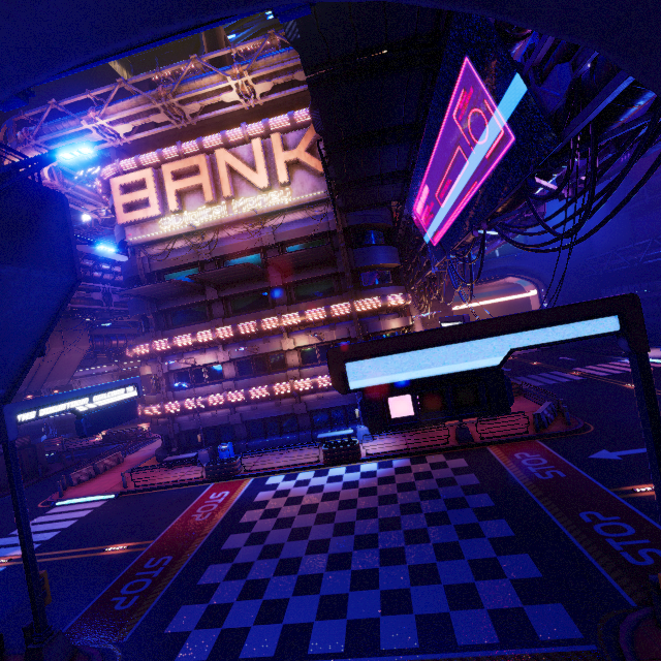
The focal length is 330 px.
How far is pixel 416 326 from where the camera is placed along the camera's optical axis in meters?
41.9

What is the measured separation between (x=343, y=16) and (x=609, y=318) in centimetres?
971

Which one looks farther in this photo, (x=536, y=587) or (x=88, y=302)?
(x=88, y=302)

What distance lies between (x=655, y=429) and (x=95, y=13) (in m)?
10.1

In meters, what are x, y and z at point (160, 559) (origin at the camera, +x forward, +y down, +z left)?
(13.41, 9.29, 6.90)

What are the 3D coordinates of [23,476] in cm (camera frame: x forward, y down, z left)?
(2827, 1250, 2628)

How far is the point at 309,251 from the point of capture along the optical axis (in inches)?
786

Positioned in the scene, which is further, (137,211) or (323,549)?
(137,211)

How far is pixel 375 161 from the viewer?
1680 cm

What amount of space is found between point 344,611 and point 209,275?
18.5 meters

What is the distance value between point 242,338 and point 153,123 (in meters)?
19.4

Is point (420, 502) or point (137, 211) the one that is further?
point (137, 211)

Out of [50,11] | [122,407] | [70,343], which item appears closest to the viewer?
[50,11]

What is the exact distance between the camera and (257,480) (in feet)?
63.9

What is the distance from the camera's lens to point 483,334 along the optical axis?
5.79 metres

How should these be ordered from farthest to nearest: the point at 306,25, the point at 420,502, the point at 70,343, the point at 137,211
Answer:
the point at 70,343
the point at 137,211
the point at 420,502
the point at 306,25

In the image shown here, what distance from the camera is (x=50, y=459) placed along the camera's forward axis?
35.8 metres

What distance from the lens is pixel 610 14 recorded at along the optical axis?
342 centimetres

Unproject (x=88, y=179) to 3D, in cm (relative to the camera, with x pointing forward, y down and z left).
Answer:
(3036, -1390, 2225)

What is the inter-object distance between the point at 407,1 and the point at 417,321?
39.5 m

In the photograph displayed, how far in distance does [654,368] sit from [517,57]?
2882 centimetres

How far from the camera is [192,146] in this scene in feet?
78.2

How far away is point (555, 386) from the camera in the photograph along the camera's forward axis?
2714 cm
